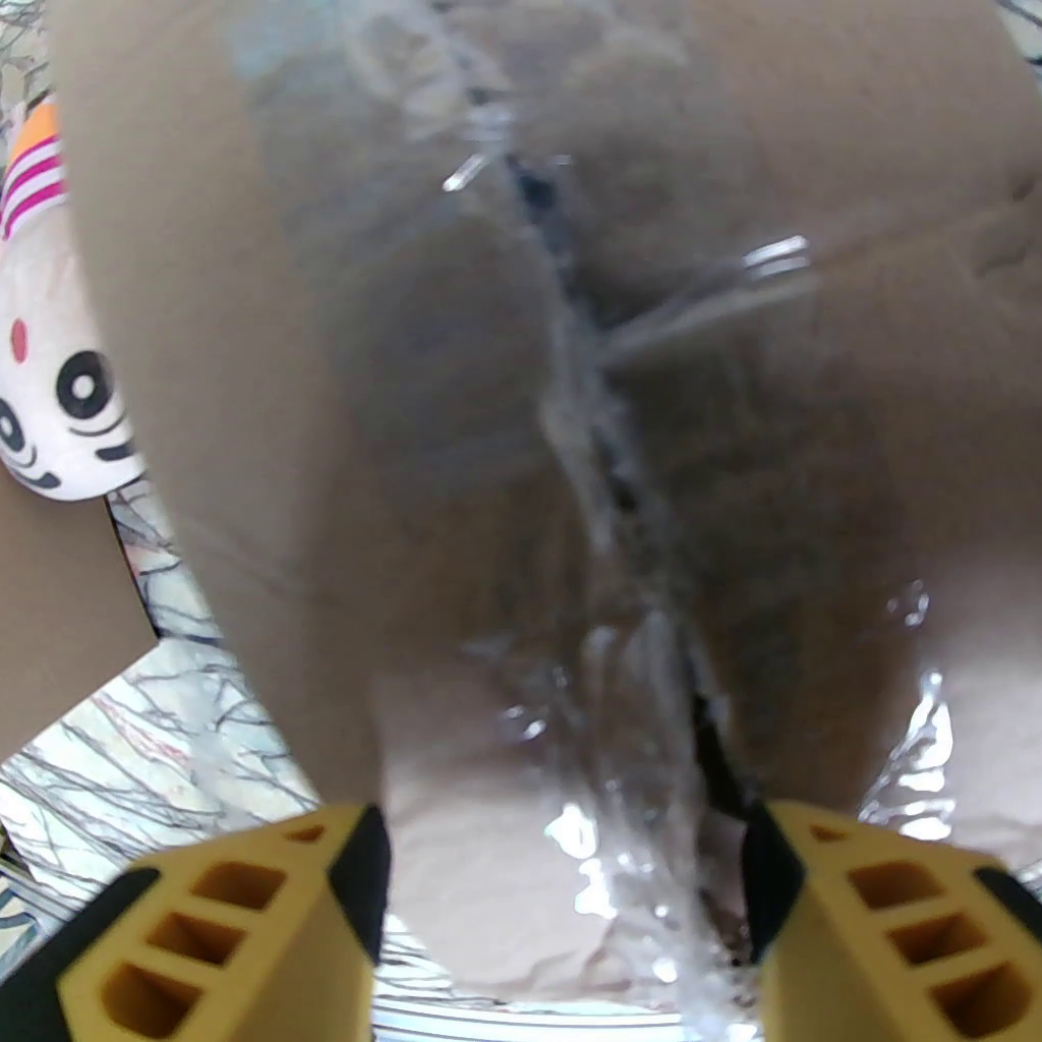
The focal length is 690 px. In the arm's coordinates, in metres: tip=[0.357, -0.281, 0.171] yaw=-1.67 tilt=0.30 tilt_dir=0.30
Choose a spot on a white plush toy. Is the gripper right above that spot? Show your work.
White plush toy: pixel (48, 405)
Going straight down, the gripper lands at: (533, 809)
Error right in the image ≈ -0.164 m
Error up in the image ≈ 0.058 m
Image right, in the arm's axes = (cos(yaw), sin(yaw)) = (cos(-1.67), sin(-1.67)) = (-0.099, -0.995)
Image up, in the arm's axes = (-sin(yaw), cos(yaw)) = (0.995, -0.099)
Move = error right × image right + error up × image up = -0.164 × (-0.099, -0.995) + 0.058 × (0.995, -0.099) = (0.074, 0.157) m
New position = tip + move = (0.357, -0.281) + (0.074, 0.157) = (0.431, -0.124) m
Length of the move = √(0.074² + 0.157²) = 0.174 m
Lined up (within 0.02 m)? 0.174 ≥ 0.02, so no
